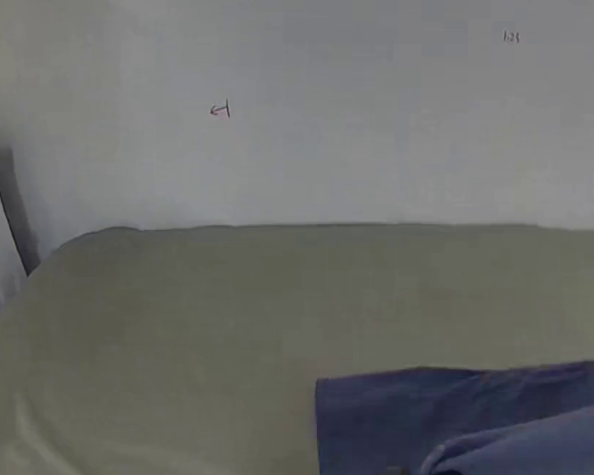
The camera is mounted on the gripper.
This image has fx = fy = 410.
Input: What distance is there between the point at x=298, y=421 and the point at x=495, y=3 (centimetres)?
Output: roughly 90 cm
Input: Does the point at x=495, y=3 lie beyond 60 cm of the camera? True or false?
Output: true
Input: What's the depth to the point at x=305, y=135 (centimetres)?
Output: roughly 93 cm
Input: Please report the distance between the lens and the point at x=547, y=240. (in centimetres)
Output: roughly 84 cm
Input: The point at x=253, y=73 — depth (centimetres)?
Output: roughly 88 cm
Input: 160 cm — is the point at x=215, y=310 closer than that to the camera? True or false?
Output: true
